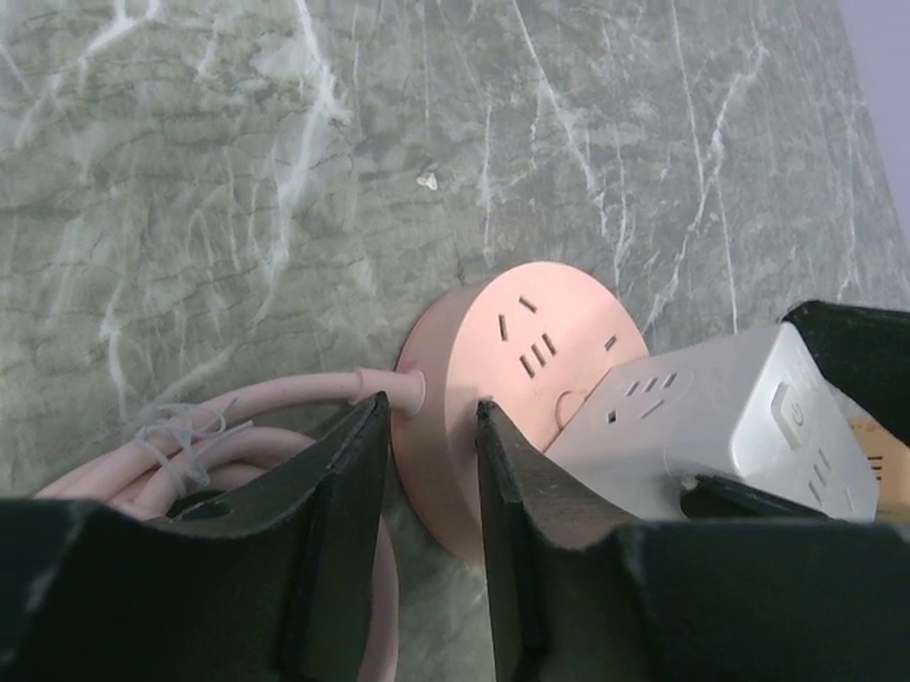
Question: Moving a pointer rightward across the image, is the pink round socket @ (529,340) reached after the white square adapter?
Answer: no

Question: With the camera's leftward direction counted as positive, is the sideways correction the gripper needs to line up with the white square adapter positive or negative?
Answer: negative

